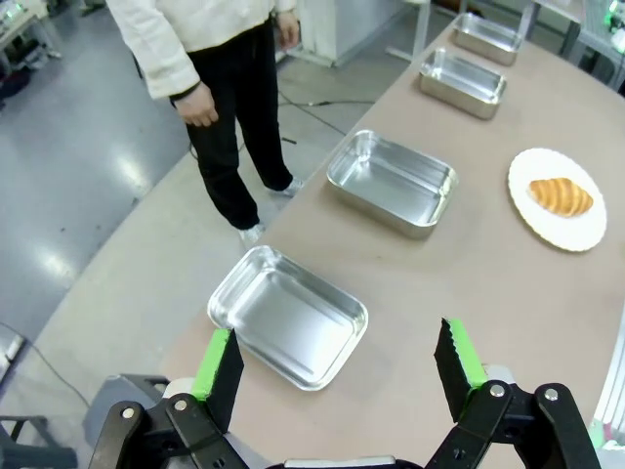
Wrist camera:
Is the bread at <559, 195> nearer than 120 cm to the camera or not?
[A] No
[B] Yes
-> [B]
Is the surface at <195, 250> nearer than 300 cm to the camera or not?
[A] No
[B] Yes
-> [B]
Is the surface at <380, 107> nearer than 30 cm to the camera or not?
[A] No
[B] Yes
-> [A]
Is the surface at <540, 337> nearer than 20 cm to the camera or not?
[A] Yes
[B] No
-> [B]
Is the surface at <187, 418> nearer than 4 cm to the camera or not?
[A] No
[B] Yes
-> [A]
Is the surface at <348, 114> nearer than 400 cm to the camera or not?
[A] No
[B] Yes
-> [B]
